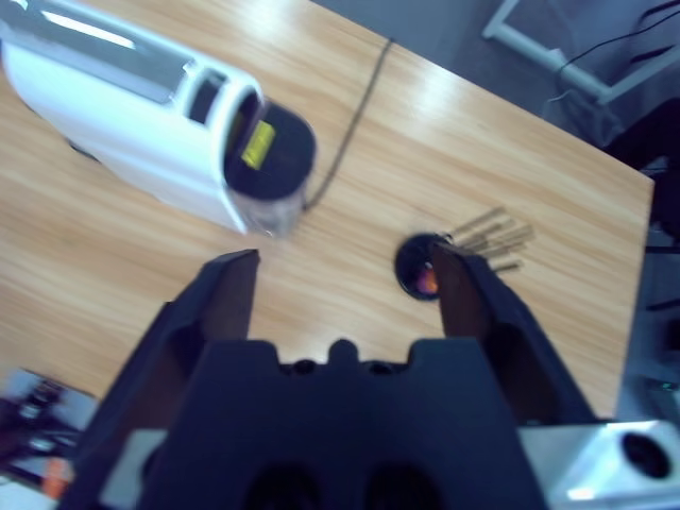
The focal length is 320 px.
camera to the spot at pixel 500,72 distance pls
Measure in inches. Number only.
60.3

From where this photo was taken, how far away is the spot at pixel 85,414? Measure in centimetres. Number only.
38.9

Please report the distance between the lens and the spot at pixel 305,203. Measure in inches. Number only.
19.2

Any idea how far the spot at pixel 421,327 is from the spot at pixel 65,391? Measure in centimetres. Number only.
48.5

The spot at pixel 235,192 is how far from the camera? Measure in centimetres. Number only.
30.4

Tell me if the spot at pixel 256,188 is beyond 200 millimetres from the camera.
yes

